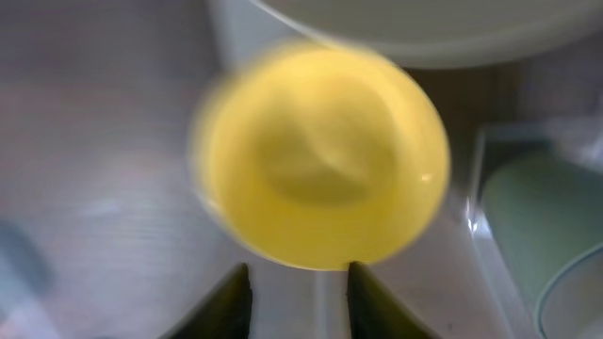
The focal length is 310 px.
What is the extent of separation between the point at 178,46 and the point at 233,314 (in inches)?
6.44

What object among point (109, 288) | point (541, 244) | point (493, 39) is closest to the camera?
point (541, 244)

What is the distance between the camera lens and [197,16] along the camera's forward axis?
170 mm

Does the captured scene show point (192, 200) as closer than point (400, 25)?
No

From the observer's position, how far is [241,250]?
24.6cm

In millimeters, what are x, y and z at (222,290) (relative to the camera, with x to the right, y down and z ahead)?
(-19, 29, 74)

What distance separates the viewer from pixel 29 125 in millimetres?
218

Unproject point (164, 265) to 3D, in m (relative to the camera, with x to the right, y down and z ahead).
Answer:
(-0.121, 0.083, 0.265)

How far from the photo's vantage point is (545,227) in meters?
0.122

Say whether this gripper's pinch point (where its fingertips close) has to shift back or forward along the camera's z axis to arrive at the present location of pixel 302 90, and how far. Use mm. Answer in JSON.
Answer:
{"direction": "forward", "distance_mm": 85}

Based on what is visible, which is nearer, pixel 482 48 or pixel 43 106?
pixel 482 48

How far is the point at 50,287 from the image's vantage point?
302mm

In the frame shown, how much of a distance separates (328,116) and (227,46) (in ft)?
0.233

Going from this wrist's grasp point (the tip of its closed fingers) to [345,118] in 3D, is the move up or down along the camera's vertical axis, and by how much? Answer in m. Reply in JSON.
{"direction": "up", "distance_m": 0.065}

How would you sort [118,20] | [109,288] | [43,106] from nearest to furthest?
[118,20] → [43,106] → [109,288]

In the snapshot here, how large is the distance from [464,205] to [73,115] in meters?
0.273

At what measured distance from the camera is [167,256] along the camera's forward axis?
0.854ft

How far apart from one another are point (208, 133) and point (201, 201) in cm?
5.8

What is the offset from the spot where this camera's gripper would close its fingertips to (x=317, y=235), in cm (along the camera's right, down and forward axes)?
(1.1, 0.9, 10.5)

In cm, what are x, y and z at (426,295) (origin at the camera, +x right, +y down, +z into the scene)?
(9.8, 9.9, 24.1)

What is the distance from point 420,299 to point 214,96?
0.219 meters

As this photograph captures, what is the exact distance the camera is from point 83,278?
0.947ft

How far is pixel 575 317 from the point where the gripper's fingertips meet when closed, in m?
0.088

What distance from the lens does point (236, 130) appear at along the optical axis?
0.195m

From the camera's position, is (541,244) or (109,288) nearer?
(541,244)

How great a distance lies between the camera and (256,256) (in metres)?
0.247

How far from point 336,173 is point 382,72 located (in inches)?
2.71
